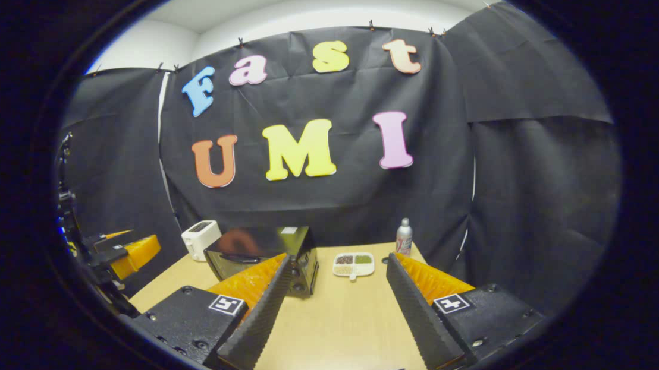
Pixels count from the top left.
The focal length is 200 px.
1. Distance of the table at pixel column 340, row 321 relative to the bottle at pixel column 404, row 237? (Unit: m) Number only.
0.397
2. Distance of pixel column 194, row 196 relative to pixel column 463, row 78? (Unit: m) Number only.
1.699
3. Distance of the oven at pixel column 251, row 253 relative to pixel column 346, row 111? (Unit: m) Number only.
0.782
